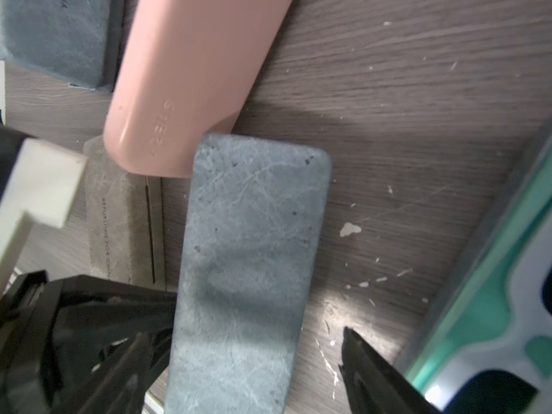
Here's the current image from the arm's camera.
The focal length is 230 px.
[INFO] TCP to the pink case at (189, 81) along tool axis: 7 cm.
[INFO] the pink case at (189, 81) sideways distance from gripper: Left 3 cm.
[INFO] depth reading for the open case at (504, 269): 9 cm.
[INFO] planar TCP move to the open case at (504, 269): Right 10 cm, up 3 cm.
[INFO] Image-frame vertical shift to point the fingers at the pink case at (189, 81): Up.
